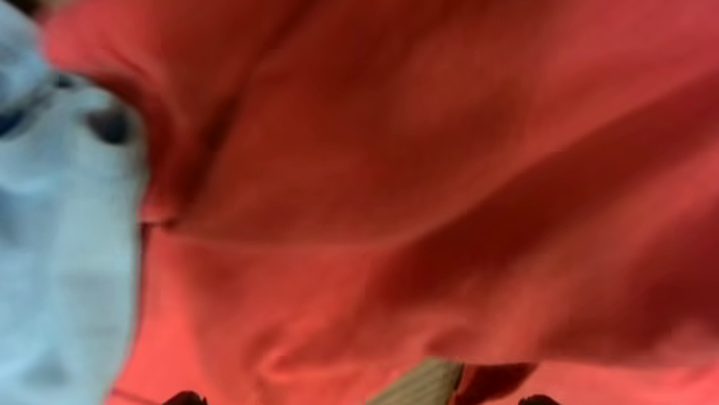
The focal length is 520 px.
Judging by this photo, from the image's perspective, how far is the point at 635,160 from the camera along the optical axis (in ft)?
0.451

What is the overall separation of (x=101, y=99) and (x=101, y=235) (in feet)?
0.120

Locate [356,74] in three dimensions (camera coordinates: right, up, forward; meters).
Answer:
(-0.001, 0.032, 0.132)

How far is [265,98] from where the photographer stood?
0.135 m

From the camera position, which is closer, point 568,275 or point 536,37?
point 536,37

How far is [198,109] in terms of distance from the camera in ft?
0.449

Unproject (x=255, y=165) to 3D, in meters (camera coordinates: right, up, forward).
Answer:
(-0.028, 0.010, 0.140)

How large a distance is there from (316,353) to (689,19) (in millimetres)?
137

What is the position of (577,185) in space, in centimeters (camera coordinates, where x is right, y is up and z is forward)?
(6.0, 0.4, 14.2)

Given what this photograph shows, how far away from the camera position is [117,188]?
13.5 cm

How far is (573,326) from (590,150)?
52mm

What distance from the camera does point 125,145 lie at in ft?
0.428

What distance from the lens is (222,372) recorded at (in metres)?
0.172

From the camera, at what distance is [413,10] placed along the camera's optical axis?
12.5 cm

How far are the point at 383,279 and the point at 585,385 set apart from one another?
9.3 centimetres

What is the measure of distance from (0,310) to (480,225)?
0.461 ft

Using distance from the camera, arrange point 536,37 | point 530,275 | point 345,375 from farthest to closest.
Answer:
point 345,375, point 530,275, point 536,37

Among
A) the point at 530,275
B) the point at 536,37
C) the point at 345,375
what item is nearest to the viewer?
the point at 536,37

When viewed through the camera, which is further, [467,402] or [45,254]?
[467,402]

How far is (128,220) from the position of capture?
14.1cm

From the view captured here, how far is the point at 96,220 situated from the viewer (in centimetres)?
13.8

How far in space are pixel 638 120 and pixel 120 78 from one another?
0.436ft

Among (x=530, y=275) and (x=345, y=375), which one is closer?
(x=530, y=275)
